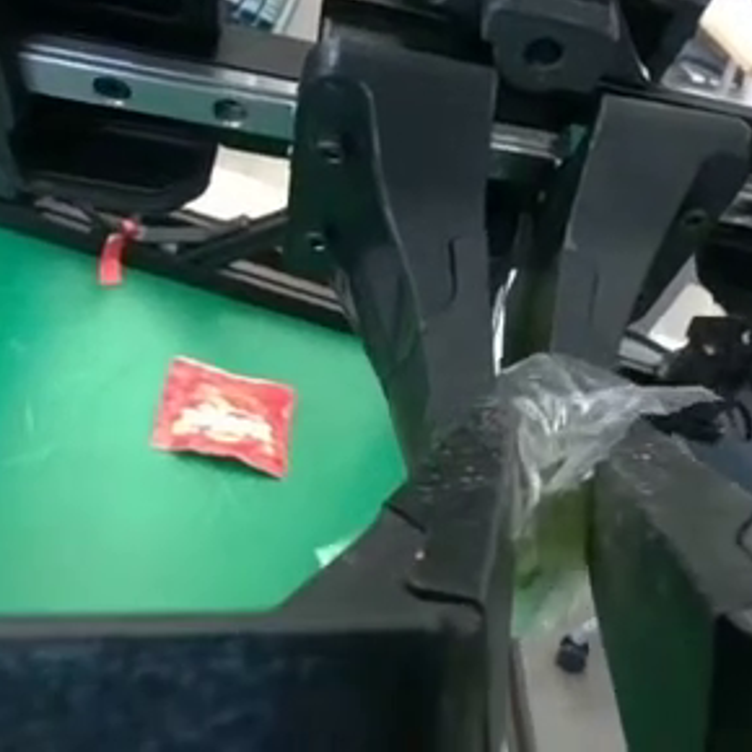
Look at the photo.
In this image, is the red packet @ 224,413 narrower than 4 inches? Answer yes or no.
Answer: Yes.
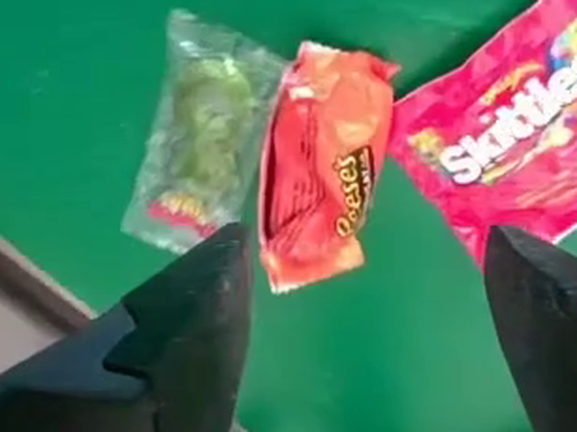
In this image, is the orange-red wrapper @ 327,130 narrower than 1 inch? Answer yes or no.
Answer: No.
